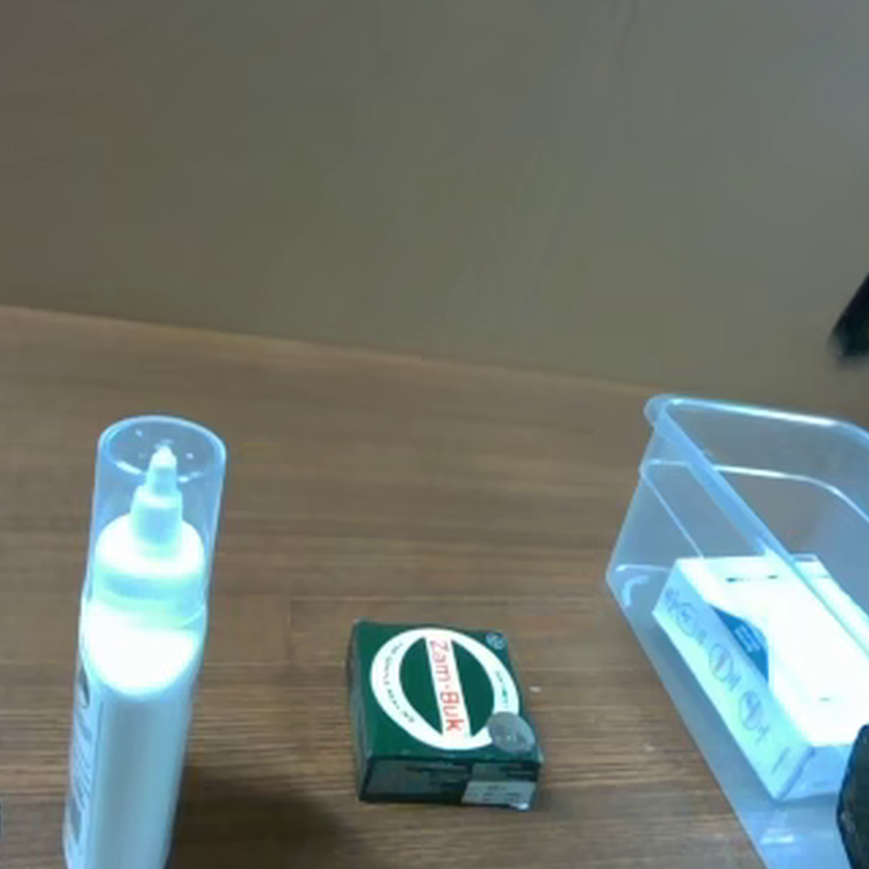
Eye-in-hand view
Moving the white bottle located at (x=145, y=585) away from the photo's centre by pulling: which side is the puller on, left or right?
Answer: Left.
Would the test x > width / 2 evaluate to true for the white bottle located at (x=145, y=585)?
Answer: No.
